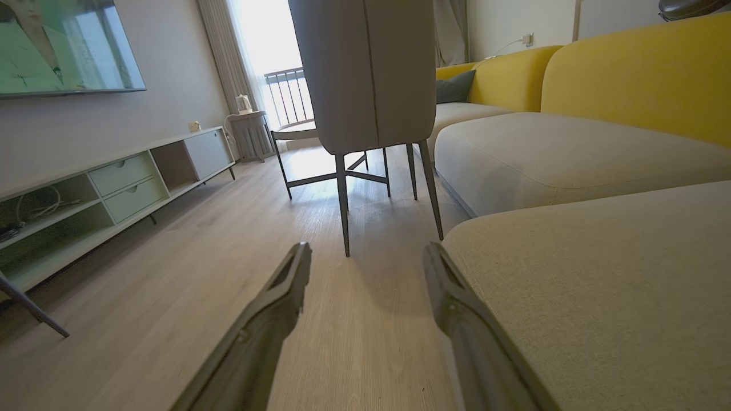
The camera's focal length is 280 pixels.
Is there a television in this image? (Y/N) Y
